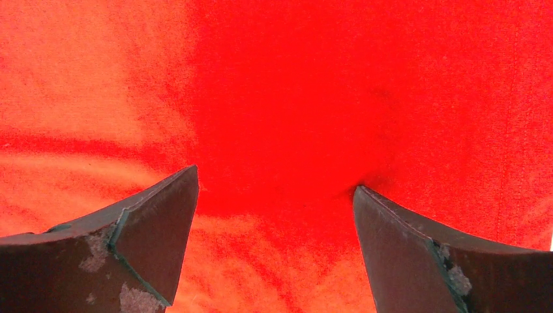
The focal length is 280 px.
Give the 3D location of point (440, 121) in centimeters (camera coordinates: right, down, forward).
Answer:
(7.8, -1.7, 13.5)

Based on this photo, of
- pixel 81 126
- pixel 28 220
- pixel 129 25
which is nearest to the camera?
pixel 129 25

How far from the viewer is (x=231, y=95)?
15.5 centimetres

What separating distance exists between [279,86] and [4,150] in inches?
8.55

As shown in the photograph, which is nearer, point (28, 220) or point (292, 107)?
point (292, 107)

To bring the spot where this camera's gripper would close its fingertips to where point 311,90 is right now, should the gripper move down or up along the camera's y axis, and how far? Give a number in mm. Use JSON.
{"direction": "up", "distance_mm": 51}

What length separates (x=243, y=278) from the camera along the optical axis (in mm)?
195

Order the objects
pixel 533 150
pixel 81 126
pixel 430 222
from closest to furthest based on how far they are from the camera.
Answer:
1. pixel 430 222
2. pixel 533 150
3. pixel 81 126

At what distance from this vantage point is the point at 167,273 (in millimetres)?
112

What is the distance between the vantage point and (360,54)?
13.3 centimetres

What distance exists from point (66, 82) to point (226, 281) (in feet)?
0.556

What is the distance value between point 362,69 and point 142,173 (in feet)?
0.490

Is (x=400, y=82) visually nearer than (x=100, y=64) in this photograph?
Yes

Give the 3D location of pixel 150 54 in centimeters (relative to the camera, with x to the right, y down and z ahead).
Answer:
(-7.2, -5.8, 15.8)

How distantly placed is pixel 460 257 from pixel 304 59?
109 mm

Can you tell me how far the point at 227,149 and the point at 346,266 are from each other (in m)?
0.102

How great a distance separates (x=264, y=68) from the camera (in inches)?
5.74

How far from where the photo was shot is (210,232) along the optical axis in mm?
189

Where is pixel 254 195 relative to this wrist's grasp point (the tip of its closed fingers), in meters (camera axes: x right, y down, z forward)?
(-0.011, 0.007, 0.022)

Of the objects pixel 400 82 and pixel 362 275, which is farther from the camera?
pixel 362 275

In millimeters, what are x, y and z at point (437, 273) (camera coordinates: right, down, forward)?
(40, 29, 71)

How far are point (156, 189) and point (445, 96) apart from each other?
5.35 inches

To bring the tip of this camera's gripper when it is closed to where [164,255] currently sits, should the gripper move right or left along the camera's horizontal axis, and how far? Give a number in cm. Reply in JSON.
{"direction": "left", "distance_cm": 4.1}

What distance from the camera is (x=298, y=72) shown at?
14.2 cm

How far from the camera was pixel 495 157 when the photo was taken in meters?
0.134

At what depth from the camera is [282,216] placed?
0.172 m

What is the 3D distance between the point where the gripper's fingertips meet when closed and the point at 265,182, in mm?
19
